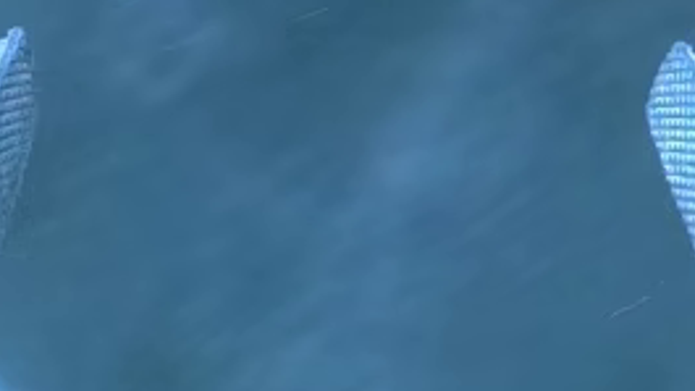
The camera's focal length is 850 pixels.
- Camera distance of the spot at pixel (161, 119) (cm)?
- It's roughly 36.5 centimeters from the lens.
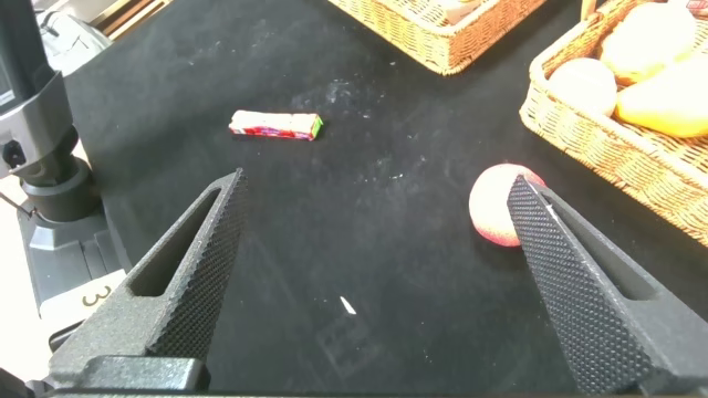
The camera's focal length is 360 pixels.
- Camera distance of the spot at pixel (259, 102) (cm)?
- It's roughly 51.8 centimeters from the lens.
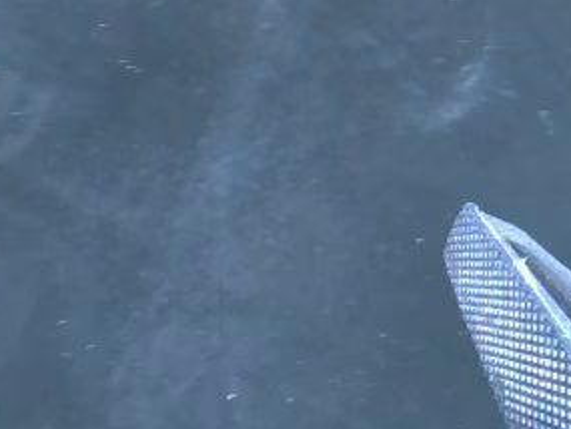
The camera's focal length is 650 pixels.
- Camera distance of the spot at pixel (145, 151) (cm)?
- It's roughly 32.4 centimeters from the lens.
